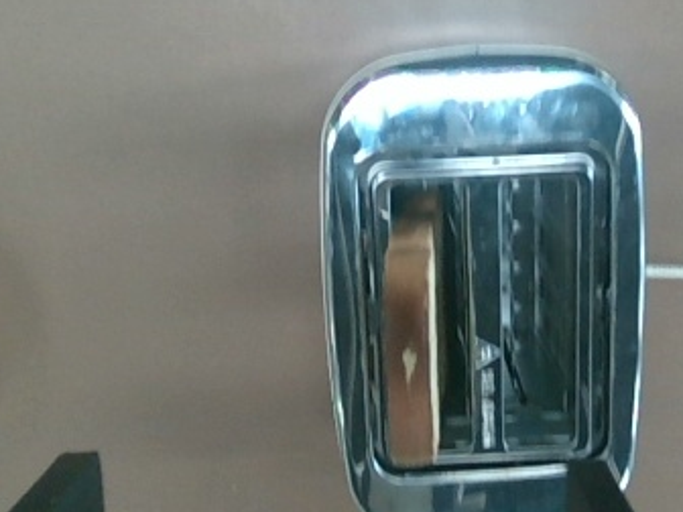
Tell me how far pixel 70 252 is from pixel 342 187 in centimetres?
28.5

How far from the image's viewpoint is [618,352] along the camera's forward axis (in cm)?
38.5

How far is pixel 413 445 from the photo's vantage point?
0.355 m

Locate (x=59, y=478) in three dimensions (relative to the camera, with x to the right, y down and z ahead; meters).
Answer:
(-0.048, 0.038, 0.143)

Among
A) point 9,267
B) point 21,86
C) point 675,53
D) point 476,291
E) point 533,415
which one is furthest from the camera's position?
point 9,267

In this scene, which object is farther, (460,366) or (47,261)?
(47,261)

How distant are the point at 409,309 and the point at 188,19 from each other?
29.7 centimetres

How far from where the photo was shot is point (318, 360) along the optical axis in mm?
587

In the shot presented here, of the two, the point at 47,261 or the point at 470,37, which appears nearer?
the point at 470,37

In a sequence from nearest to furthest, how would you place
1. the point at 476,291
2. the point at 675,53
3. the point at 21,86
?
the point at 476,291, the point at 675,53, the point at 21,86

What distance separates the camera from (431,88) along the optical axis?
353mm

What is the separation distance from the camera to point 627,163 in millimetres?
355

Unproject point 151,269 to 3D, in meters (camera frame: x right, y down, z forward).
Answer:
(-0.135, 0.008, 0.576)

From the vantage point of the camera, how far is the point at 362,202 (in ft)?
1.214

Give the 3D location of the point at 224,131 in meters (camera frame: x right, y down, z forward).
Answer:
(-0.080, -0.087, 0.545)

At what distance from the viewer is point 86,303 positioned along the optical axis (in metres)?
0.587

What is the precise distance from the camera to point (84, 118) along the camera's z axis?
0.549 metres

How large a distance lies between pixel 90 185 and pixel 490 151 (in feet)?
1.048

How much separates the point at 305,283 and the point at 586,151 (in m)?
0.266

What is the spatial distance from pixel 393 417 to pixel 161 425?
0.307m

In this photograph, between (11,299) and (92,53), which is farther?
(11,299)

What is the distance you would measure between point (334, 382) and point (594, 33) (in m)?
0.297

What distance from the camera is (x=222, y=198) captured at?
0.558 m
